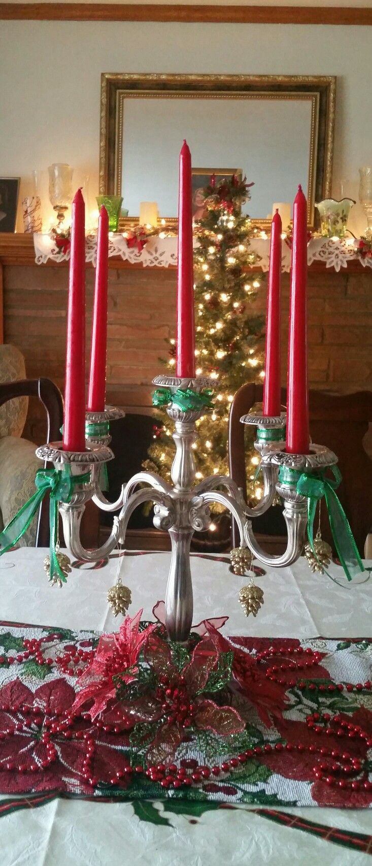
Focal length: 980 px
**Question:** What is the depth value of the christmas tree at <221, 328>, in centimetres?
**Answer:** The depth is 268.1 cm.

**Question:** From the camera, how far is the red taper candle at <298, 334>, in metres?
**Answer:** That's 0.959 m.

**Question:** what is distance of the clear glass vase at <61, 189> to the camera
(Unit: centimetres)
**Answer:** 280.8 cm or so.

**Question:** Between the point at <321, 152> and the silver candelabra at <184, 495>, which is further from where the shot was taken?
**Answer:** The point at <321, 152> is farther.

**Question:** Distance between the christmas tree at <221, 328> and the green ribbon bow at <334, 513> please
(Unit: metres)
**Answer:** Around 1.733 m, point to point.

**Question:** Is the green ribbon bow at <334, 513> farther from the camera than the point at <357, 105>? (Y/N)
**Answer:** N

